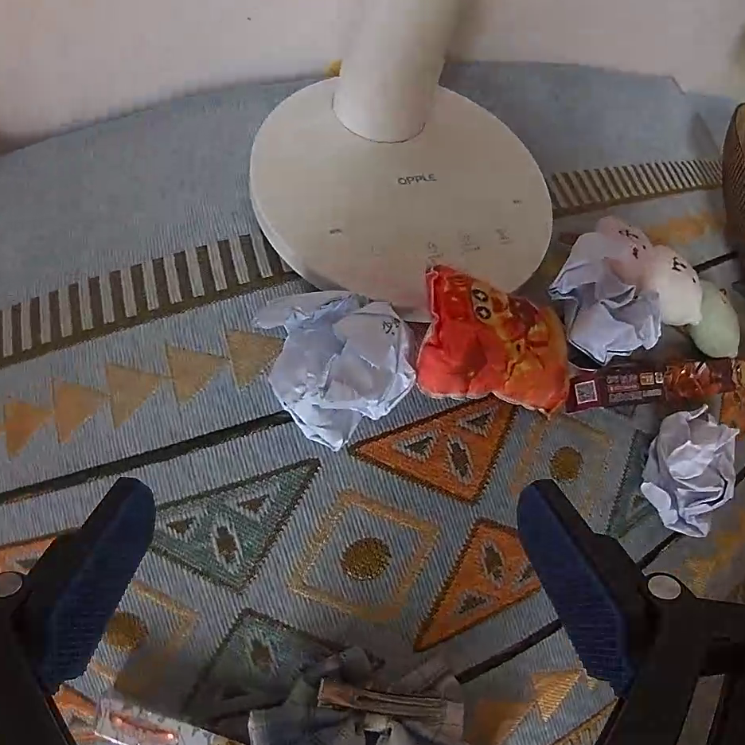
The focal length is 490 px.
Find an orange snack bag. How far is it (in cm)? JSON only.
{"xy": [489, 343], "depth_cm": 17.5}
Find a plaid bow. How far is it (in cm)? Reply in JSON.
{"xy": [364, 725], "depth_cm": 13.5}
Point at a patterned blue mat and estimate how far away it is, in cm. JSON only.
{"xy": [19, 327], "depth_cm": 19.0}
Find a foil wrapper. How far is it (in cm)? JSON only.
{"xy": [154, 733], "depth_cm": 12.3}
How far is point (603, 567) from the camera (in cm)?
7.2
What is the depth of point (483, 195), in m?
0.23
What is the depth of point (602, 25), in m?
0.27
